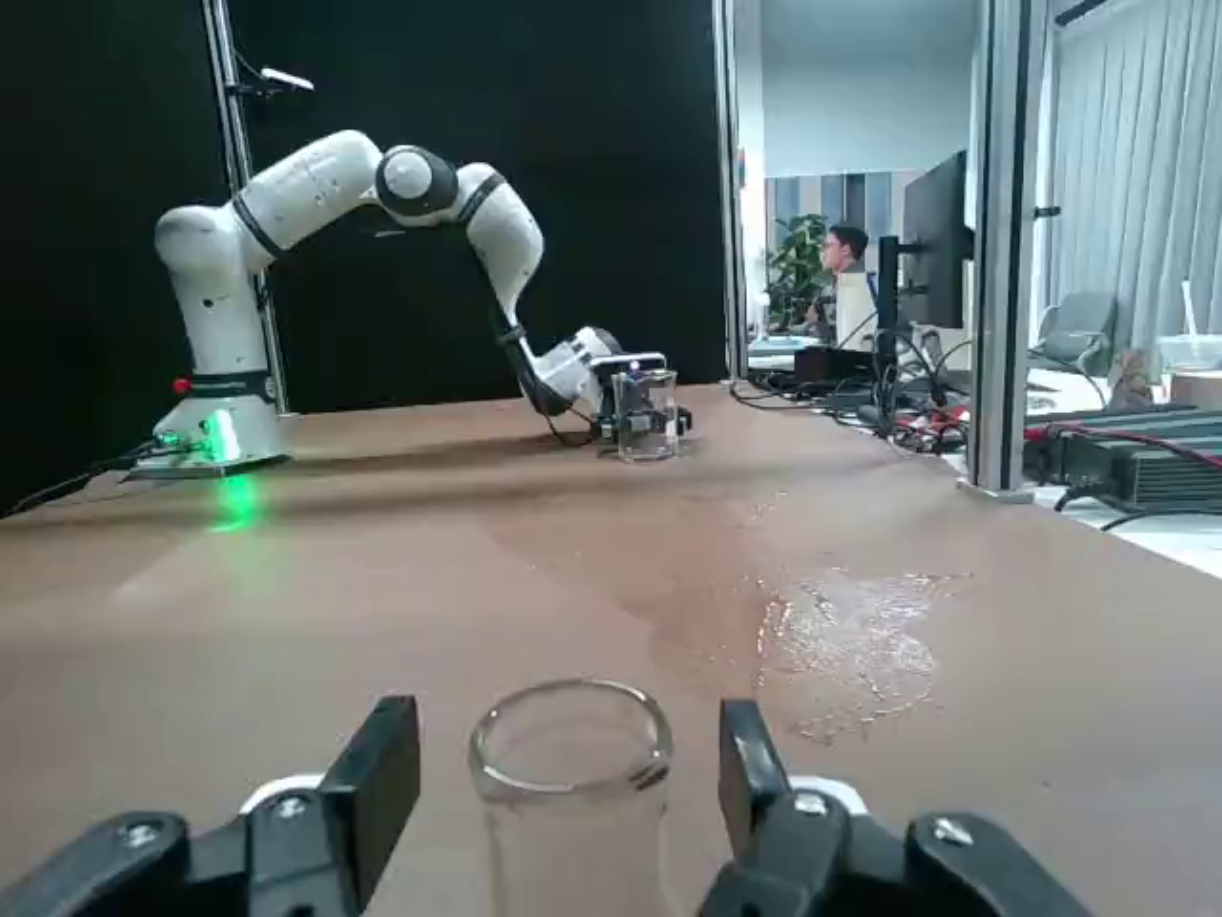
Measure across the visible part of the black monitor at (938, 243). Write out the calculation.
Real span ≈ 31.6 cm
Opposite edges: (936, 325), (940, 165)
Span in the image = √((940 - 936)² + (325 - 165)²) = 160 px
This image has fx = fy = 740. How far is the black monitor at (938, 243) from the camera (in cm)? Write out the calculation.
Distance from the camera = focal length × real span / span in the image = 740 × 31.6 / 160 = 146.2 cm
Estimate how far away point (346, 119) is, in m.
1.705
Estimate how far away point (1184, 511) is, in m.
0.664
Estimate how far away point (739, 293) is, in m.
1.886
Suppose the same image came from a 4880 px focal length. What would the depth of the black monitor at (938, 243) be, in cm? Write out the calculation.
Distance from the camera = focal length × real span / span in the image = 4880 × 31.6 / 160 = 963.8 cm
